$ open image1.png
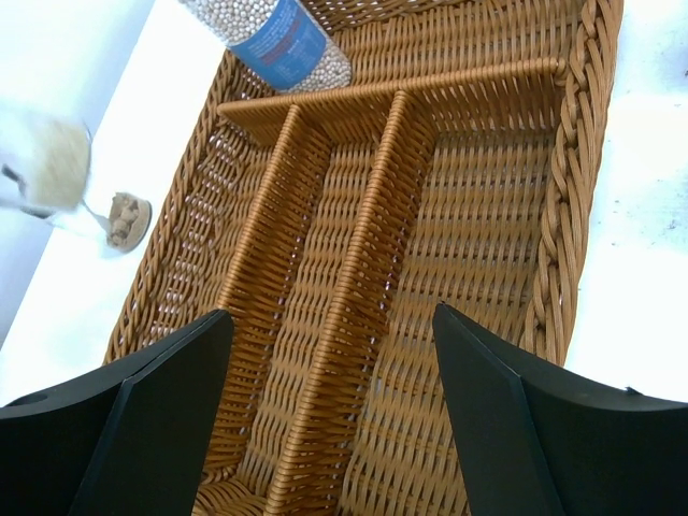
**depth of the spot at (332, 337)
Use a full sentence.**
From the viewpoint of this photo, the spot at (332, 337) is 21.2 centimetres away.

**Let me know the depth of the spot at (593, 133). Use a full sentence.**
Measured from the camera, the spot at (593, 133) is 17.1 centimetres away.

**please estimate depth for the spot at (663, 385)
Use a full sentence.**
The spot at (663, 385) has a depth from the camera of 18.2 centimetres.

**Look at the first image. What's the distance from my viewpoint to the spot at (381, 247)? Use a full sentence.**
The estimated depth of the spot at (381, 247) from the camera is 23.9 centimetres.

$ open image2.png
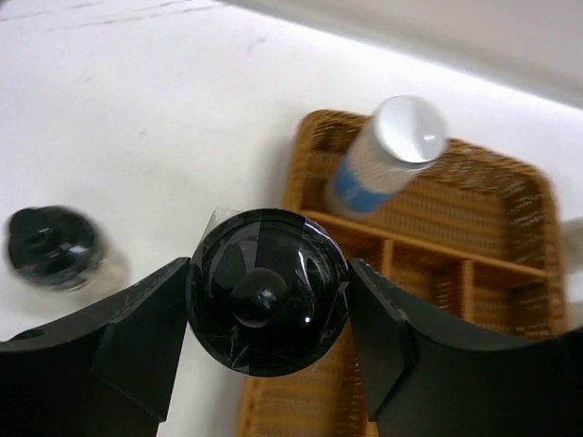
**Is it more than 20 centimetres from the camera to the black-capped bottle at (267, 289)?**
no

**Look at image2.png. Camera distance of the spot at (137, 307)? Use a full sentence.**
Seen from the camera, the spot at (137, 307) lies at a depth of 9.2 centimetres.

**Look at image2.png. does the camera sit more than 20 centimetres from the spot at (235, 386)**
yes

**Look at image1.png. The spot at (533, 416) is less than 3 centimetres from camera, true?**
no

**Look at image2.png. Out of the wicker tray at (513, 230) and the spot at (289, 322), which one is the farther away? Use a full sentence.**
Between the wicker tray at (513, 230) and the spot at (289, 322), the one lying at greater depth is the wicker tray at (513, 230).

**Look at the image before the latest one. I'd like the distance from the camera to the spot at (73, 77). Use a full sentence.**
Relative to the camera, the spot at (73, 77) sits at a depth of 64.8 centimetres.

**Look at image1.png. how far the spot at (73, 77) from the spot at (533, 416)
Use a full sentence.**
The spot at (533, 416) lies at a distance from the spot at (73, 77) of about 79.8 centimetres.

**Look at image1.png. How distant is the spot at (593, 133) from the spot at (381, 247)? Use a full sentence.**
The spot at (593, 133) lies at a distance from the spot at (381, 247) of about 11.5 centimetres.

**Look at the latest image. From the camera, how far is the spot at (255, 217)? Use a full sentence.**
The spot at (255, 217) has a depth from the camera of 13.0 centimetres.

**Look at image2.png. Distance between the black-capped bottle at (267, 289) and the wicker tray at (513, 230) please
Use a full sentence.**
The vector from the black-capped bottle at (267, 289) to the wicker tray at (513, 230) has a length of 41.5 centimetres.

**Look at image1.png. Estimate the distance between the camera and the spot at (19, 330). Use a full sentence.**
The estimated depth of the spot at (19, 330) from the camera is 54.8 centimetres.

